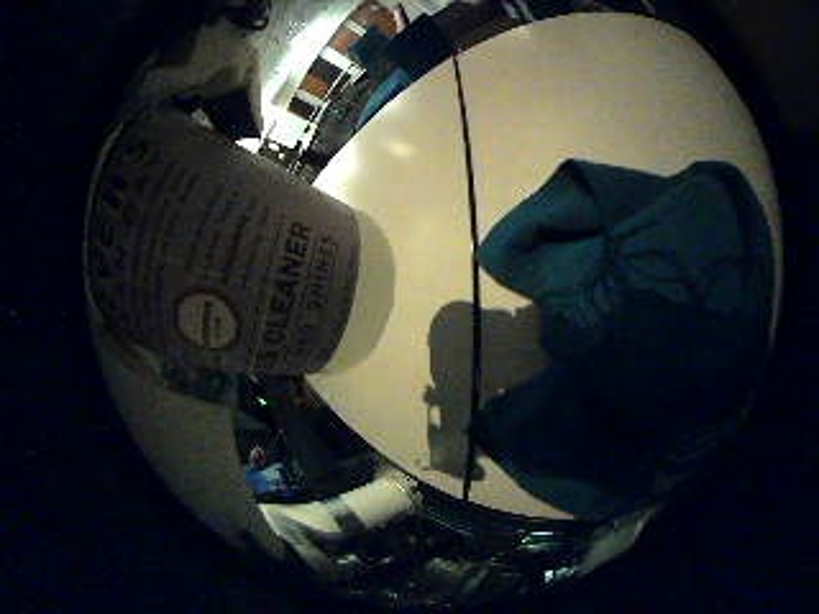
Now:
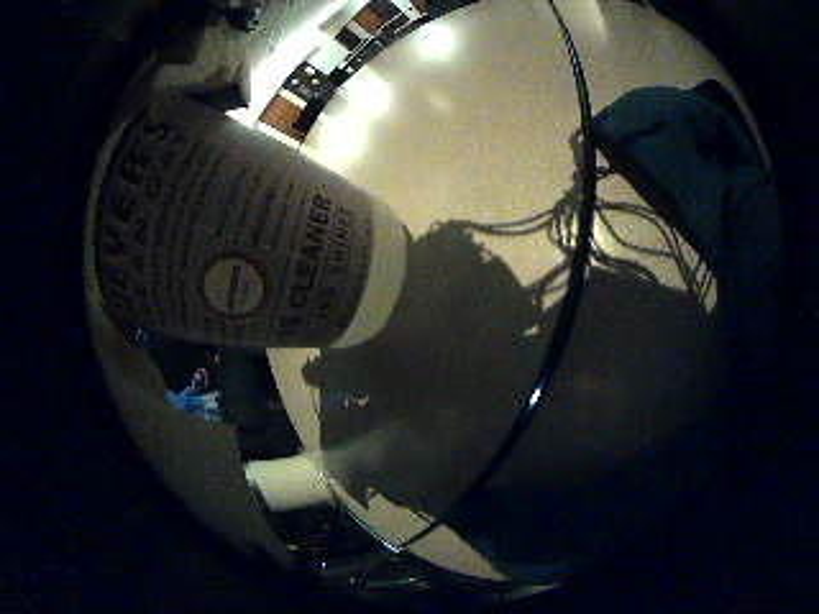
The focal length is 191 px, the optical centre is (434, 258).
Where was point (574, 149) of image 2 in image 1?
[472, 269]
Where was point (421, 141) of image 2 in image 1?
[409, 262]
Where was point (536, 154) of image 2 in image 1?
[458, 274]
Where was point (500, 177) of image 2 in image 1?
[448, 286]
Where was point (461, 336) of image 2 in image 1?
[449, 350]
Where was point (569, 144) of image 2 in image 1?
[470, 267]
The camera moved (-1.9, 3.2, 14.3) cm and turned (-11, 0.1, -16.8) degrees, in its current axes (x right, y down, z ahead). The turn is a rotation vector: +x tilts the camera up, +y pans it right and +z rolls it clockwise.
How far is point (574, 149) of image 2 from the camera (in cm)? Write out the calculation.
Match in image 1: (472, 269)
Lens distortion: too large to triangulate
Estimated depth ≈ 6.3 cm
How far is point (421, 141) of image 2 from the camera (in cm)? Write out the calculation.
Match in image 1: (409, 262)
Lens distortion: too large to triangulate
Estimated depth ≈ 13.2 cm
